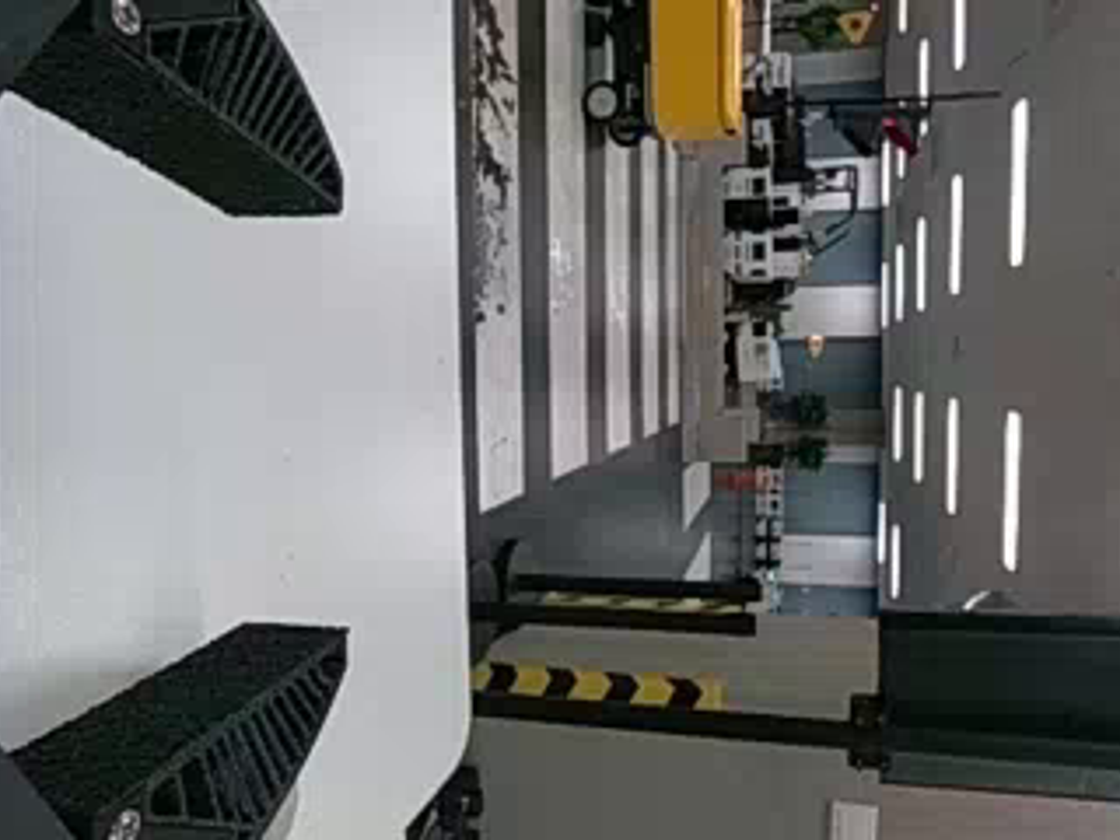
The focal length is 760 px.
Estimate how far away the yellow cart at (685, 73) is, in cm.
357.7
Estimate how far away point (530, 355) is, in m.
2.899
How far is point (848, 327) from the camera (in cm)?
1298.6
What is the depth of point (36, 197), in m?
0.267
